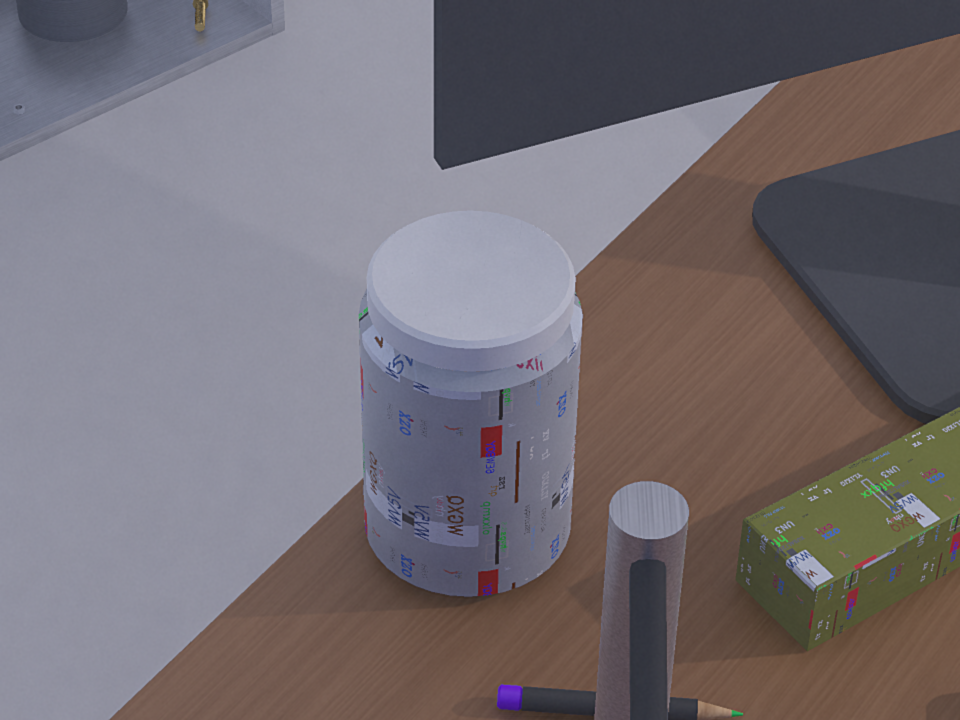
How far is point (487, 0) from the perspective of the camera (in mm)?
863

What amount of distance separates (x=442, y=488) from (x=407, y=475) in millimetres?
14

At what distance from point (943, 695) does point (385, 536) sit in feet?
0.721

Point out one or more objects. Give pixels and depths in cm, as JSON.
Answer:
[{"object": "jar", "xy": [469, 401], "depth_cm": 86.3}]

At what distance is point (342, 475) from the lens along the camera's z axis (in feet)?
6.364

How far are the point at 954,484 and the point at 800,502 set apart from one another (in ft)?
0.203

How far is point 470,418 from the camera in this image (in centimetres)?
86.8

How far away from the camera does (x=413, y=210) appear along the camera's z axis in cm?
218.5

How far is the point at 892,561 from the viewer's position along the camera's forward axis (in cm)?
92.0

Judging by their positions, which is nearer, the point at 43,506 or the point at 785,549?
the point at 785,549

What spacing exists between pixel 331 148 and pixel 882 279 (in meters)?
1.234

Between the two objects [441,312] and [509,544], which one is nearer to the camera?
[441,312]

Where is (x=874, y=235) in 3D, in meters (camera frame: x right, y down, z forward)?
(0.178, -0.056, 1.090)

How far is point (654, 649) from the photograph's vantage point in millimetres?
658

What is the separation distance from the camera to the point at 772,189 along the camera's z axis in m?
1.113

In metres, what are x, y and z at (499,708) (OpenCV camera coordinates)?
(0.007, 0.129, 0.898)

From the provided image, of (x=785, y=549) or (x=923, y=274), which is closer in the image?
(x=785, y=549)

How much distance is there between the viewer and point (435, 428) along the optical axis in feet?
2.870
